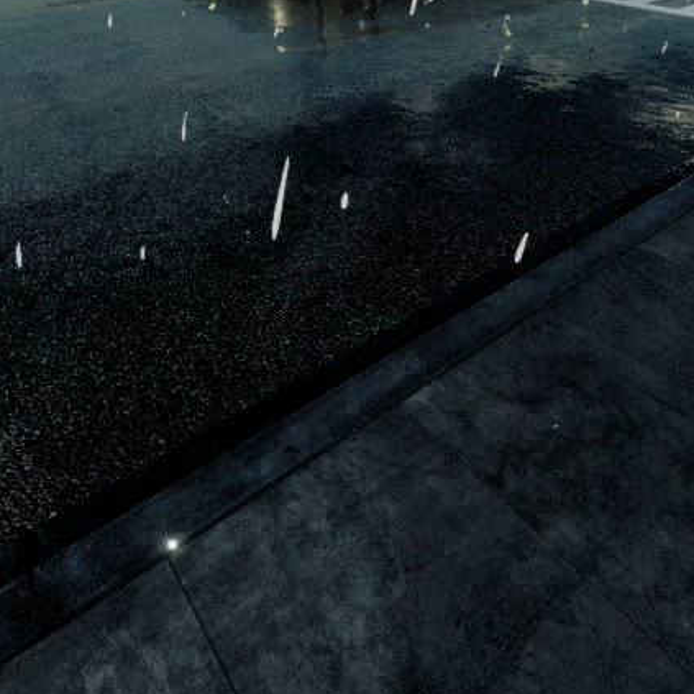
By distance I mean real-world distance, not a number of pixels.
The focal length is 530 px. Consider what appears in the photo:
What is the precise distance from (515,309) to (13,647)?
10.3ft

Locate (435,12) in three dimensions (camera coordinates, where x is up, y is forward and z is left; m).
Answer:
(7.82, 11.53, -2.08)

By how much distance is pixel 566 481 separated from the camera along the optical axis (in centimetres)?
263

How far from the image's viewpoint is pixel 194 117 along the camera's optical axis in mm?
7319

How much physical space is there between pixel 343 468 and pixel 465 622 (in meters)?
0.93

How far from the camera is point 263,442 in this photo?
9.71 ft

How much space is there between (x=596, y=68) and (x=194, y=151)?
670 cm

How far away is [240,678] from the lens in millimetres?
2205

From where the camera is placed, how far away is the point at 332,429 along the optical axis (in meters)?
2.98

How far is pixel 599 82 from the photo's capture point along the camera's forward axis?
7.61m

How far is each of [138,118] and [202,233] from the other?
341 centimetres

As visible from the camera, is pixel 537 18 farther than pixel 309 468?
Yes

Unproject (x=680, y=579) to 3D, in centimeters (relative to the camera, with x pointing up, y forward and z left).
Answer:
(-102, 224, -148)

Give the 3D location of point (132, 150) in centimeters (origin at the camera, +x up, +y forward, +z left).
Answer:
(244, 661, 259)

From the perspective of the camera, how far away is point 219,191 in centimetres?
570

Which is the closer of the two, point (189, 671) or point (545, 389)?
point (189, 671)

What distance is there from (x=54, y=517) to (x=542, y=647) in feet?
8.15

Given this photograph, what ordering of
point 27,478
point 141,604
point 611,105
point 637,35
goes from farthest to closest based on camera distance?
1. point 637,35
2. point 611,105
3. point 27,478
4. point 141,604

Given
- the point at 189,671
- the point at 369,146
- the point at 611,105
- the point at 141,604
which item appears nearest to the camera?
the point at 189,671

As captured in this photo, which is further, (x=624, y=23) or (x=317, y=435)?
(x=624, y=23)

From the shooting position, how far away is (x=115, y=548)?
2616 mm

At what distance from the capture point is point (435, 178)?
5635 millimetres

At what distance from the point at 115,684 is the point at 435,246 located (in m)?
3.70
